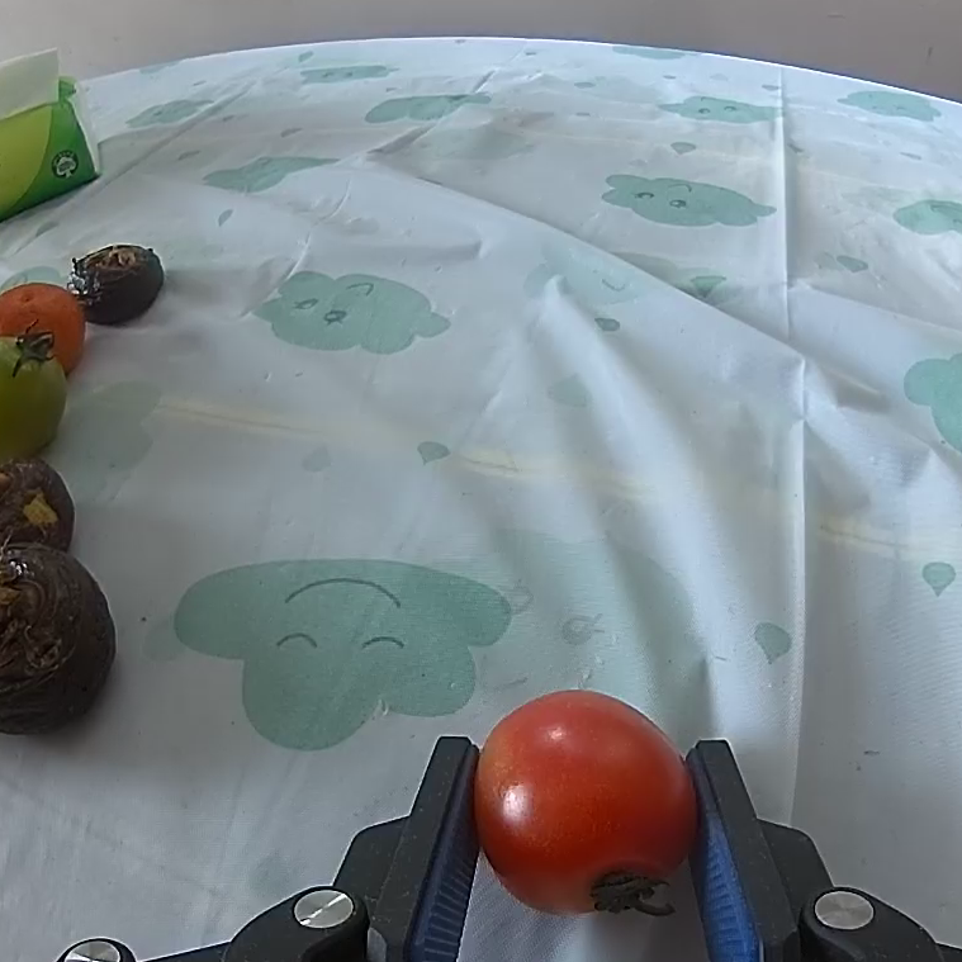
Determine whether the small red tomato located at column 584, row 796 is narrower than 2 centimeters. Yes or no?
No
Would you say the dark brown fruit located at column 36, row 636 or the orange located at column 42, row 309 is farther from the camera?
orange
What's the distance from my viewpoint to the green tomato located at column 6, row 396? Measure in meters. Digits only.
0.163
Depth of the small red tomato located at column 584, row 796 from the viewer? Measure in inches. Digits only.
3.9
